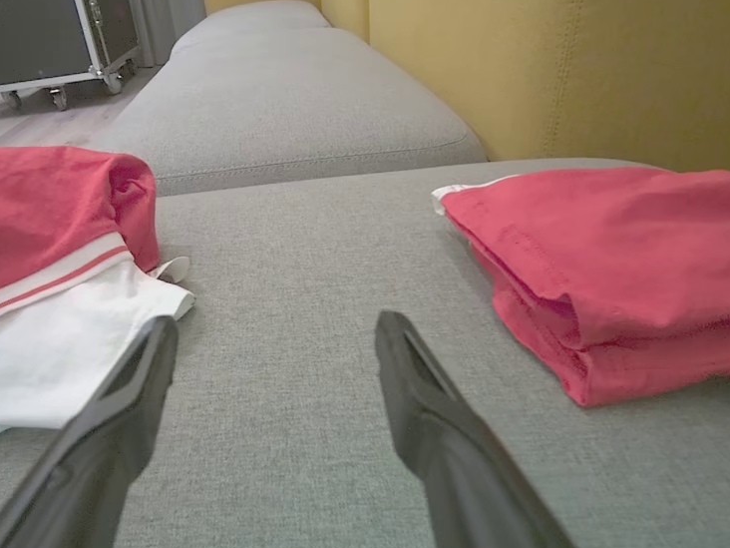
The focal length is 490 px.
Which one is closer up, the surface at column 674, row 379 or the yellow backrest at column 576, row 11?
The nearer one is the surface at column 674, row 379.

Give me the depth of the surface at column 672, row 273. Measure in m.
0.22 metres, roughly.

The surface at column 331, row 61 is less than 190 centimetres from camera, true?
Yes

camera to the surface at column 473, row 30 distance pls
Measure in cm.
Roughly 74 centimetres from the viewpoint.

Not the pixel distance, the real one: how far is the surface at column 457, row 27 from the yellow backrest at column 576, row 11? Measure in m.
About 0.28 metres apart.

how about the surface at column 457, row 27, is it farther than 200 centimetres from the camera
No

